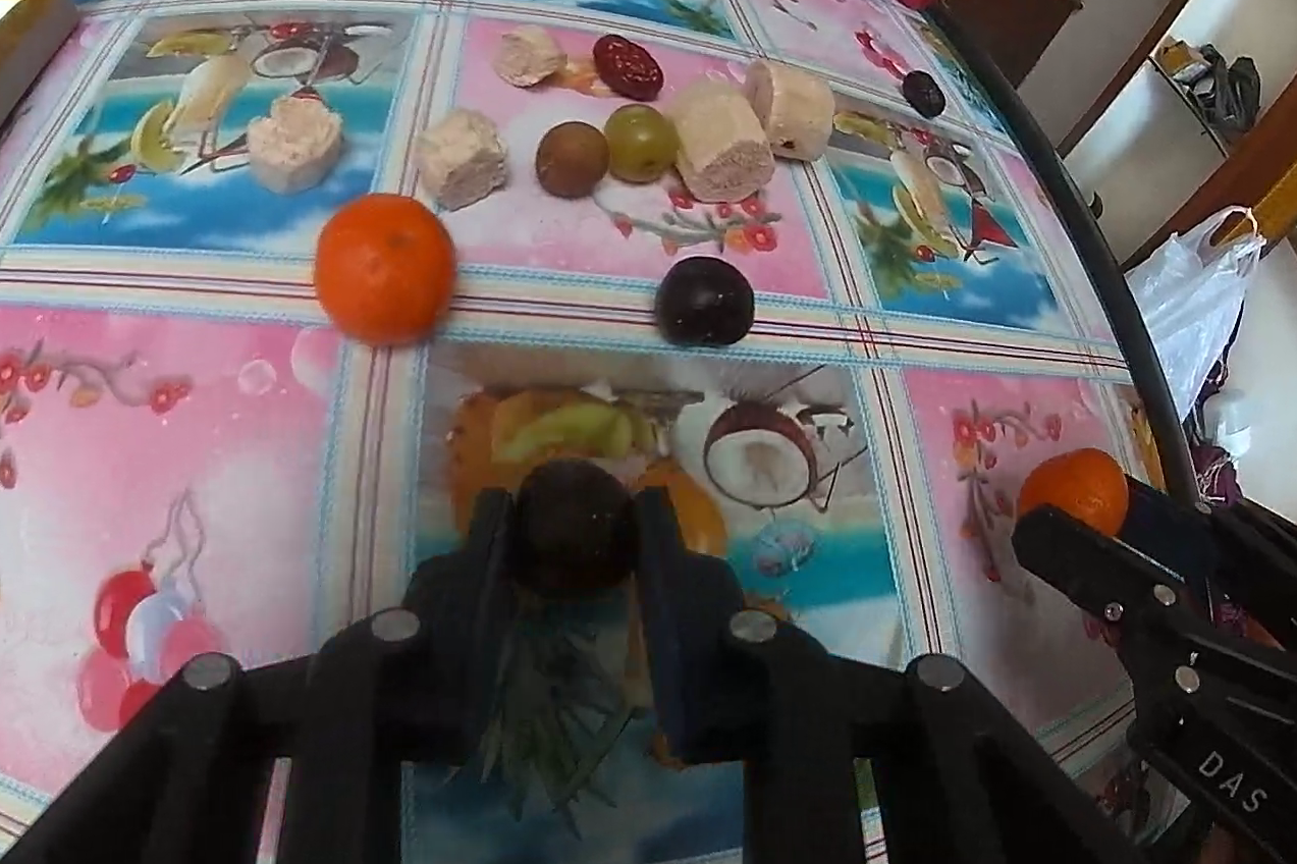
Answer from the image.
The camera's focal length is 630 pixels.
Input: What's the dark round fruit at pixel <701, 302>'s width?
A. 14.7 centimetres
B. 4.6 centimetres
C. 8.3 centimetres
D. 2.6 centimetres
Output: D
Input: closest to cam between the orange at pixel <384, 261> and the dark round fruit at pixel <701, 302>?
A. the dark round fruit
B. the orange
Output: B
